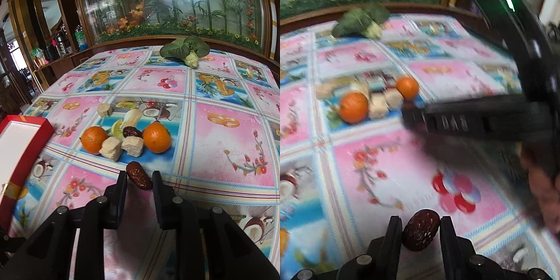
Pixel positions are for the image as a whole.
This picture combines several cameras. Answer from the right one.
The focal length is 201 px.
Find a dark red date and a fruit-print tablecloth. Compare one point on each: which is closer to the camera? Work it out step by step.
Dark red date: pixel (422, 230), depth ≈ 11.5 cm
Fruit-print tablecloth: pixel (390, 162), depth ≈ 17.9 cm
Depths: 11.5 < 17.9
Answer: dark red date
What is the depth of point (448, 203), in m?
0.162
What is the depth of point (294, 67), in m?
0.280
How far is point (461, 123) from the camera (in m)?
0.109
